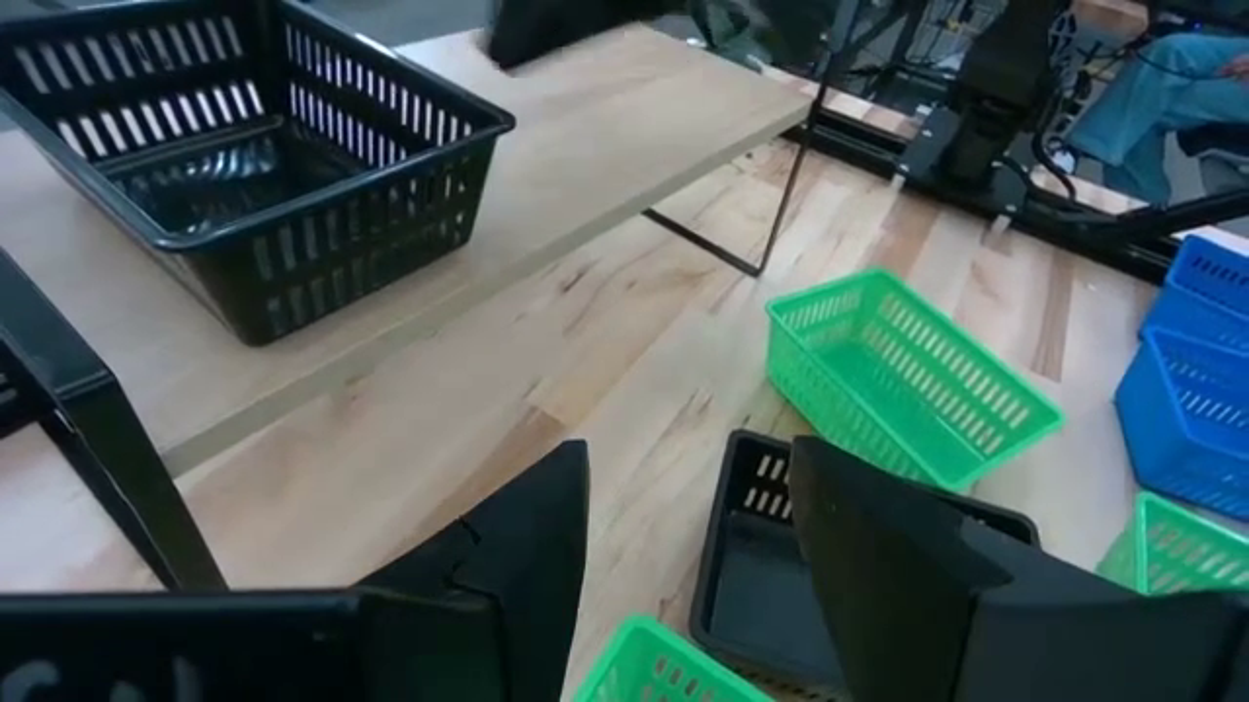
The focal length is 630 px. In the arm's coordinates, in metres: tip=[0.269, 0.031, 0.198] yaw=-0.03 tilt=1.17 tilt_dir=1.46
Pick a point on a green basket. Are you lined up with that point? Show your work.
Green basket: pixel (900, 389)
Spot straight below the gripper: below the picture
Error right in the picture ≈ 0.216 m
Error up in the picture ≈ 0.239 m
Picture right, in the arm's axes = (cos(yaw), sin(yaw)) = (cos(-0.03), sin(-0.03)) = (1.000, -0.030)
Picture up, in the arm's axes = (-sin(yaw), cos(yaw)) = (0.030, 1.000)
Move = error right · picture right + error up · picture up = 0.216 · (1.000, -0.030) + 0.239 · (0.030, 1.000) = (0.223, 0.233) m
New position = tip + move = (0.269, 0.031) + (0.223, 0.233) = (0.492, 0.264) m
Length of the move = √(0.223² + 0.233²) = 0.323 m
Lined up (within 0.02 m)? 0.323 ≥ 0.02, so no
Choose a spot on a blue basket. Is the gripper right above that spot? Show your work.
Blue basket: pixel (1185, 439)
Spot straight below the gripper: below the picture
Error right in the picture ≈ 0.350 m
Error up in the picture ≈ 0.170 m
Picture right, in the arm's axes = (cos(yaw), sin(yaw)) = (cos(-0.03), sin(-0.03)) = (1.000, -0.030)
Picture up, in the arm's axes = (-sin(yaw), cos(yaw)) = (0.030, 1.000)
Move = error right · picture right + error up · picture up = 0.350 · (1.000, -0.030) + 0.170 · (0.030, 1.000) = (0.355, 0.160) m
New position = tip + move = (0.269, 0.031) + (0.355, 0.160) = (0.624, 0.191) m
Length of the move = √(0.355² + 0.160²) = 0.389 m
Lined up (within 0.02 m)? 0.389 ≥ 0.02, so no
